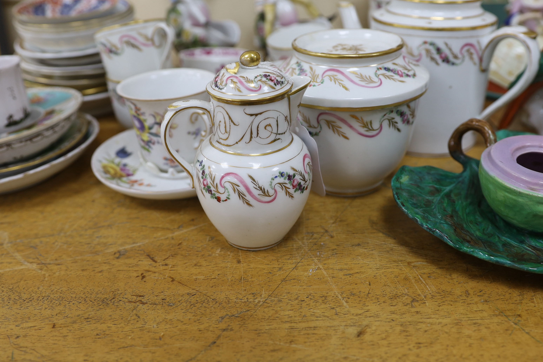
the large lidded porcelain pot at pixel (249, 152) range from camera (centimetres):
49.2
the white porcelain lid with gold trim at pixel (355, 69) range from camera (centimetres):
54.0
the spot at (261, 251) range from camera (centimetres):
53.8
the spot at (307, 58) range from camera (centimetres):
55.5
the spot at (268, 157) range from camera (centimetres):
49.1
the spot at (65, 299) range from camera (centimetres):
49.2
